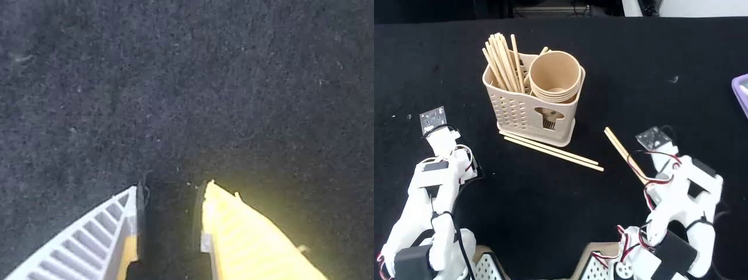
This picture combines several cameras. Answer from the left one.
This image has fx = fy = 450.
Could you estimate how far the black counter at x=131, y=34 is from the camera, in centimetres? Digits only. 12.1
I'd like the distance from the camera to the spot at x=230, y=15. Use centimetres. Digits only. 12.4
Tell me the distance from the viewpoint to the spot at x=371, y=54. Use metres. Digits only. 0.129
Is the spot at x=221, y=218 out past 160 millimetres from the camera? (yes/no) No
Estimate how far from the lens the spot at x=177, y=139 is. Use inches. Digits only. 4.9
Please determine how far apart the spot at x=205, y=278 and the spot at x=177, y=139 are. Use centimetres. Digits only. 4.0
